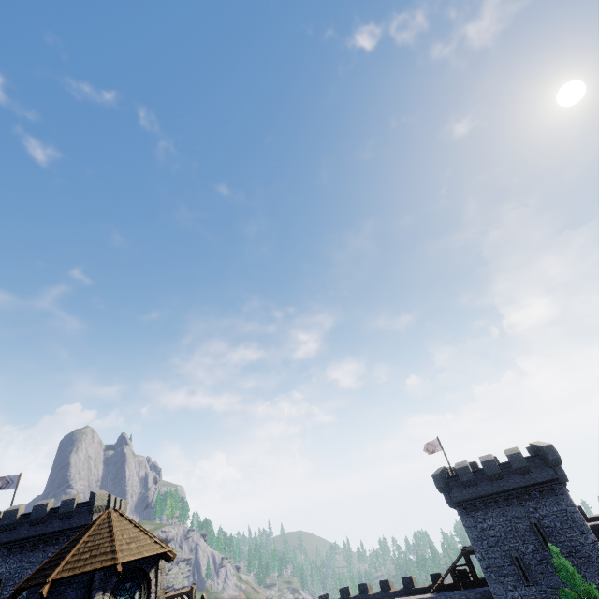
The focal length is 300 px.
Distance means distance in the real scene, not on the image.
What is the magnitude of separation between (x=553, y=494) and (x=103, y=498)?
46.1 meters

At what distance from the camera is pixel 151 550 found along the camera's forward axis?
556 inches

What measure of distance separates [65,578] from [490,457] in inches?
1374

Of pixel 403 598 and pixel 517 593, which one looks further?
pixel 403 598

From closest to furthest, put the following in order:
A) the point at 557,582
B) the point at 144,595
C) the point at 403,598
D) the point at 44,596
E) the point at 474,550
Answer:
1. the point at 44,596
2. the point at 144,595
3. the point at 557,582
4. the point at 474,550
5. the point at 403,598

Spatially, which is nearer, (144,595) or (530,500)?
(144,595)

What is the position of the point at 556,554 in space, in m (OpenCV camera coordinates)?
(18.15, 18.02, 21.16)

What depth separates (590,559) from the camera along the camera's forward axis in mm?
25094

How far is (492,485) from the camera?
2984 cm

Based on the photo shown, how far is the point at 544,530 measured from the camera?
1067 inches

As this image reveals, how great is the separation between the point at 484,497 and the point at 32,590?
1385 inches

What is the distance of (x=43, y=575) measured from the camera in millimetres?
12672

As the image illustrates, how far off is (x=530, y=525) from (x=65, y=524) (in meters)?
46.4

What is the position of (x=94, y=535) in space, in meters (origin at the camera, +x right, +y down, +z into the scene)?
(-9.66, 11.16, 14.15)

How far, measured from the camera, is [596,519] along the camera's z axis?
2986 cm

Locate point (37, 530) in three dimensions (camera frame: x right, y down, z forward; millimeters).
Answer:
(-27104, 23904, 31031)

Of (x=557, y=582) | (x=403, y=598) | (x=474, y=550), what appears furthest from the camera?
(x=403, y=598)

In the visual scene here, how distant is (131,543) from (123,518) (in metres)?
1.82

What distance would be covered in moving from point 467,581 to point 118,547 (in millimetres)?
39088

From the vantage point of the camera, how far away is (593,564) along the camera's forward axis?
2488 centimetres

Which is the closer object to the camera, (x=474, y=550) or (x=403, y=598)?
(x=474, y=550)

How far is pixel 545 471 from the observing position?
28.3m

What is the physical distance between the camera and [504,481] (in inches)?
1162
